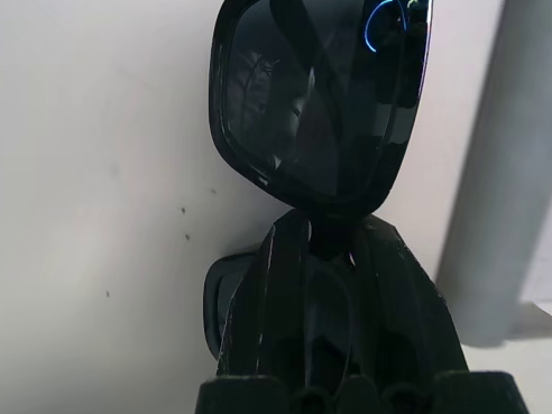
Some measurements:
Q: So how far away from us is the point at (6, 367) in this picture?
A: 0.166 meters
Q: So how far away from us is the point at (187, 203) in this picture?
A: 0.156 meters
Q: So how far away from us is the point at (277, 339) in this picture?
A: 0.079 meters
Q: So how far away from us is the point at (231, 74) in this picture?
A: 0.112 meters
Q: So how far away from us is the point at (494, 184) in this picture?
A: 0.162 meters
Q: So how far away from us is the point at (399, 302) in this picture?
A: 0.085 meters
